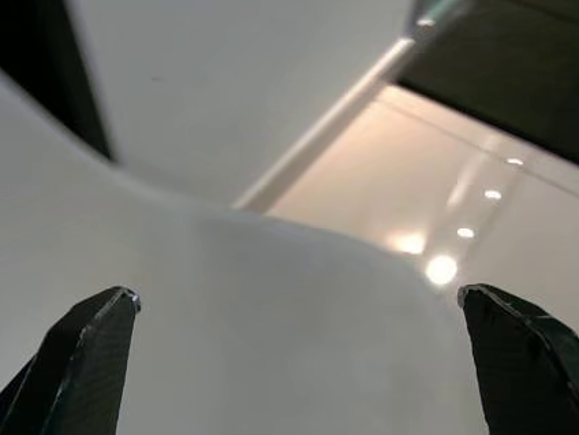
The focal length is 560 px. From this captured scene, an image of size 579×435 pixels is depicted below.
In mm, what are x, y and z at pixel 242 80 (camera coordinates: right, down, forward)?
(-69, -194, 802)

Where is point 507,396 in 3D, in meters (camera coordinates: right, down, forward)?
(0.036, 0.030, 0.093)

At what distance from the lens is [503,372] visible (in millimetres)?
95

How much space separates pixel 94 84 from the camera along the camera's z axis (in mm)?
562

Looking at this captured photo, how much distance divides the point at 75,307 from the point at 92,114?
0.514m

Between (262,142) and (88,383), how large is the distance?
34.19 inches

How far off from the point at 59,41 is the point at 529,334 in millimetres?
506

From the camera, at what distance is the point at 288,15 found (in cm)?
81.8

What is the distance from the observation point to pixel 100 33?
540mm

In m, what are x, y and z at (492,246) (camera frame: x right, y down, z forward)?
(0.358, 0.053, 1.012)

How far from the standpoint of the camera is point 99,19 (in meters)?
0.530

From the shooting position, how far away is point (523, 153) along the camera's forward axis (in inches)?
45.82

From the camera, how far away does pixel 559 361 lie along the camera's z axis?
0.264ft

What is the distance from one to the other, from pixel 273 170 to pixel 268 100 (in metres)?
0.161

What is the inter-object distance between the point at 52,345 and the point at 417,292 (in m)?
0.439

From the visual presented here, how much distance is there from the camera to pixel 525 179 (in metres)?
1.119

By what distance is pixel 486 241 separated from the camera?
40.20 inches
